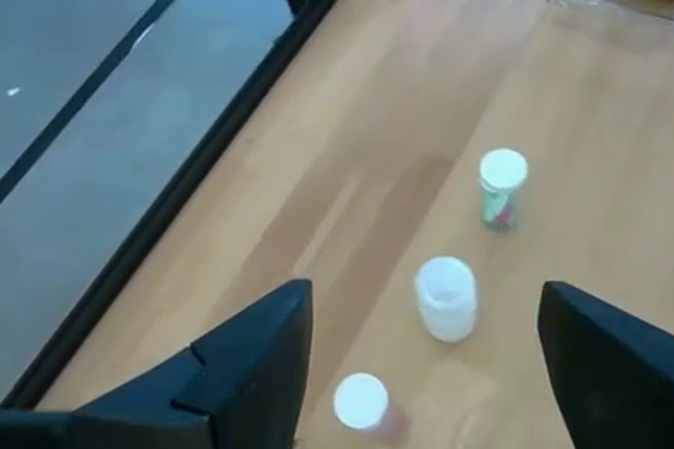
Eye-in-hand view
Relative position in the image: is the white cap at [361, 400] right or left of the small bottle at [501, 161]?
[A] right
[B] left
B
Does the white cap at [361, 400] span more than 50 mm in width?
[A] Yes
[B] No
B
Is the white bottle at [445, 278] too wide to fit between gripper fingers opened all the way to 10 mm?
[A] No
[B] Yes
B
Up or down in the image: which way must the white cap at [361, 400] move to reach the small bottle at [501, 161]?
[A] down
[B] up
B
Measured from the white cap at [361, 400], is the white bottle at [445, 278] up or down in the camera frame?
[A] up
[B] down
A
